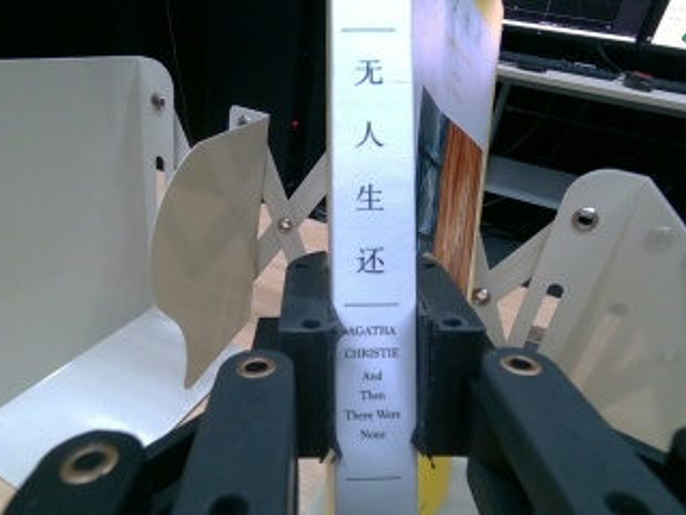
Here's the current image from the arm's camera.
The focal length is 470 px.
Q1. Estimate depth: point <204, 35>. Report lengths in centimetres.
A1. 153.4

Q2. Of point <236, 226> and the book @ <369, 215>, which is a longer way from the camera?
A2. point <236, 226>

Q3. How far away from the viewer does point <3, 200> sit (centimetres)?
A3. 20.8

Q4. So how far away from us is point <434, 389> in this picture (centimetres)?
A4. 7.8

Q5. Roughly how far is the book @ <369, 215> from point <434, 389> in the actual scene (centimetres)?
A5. 3.1

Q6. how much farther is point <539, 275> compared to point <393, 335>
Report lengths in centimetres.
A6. 13.6

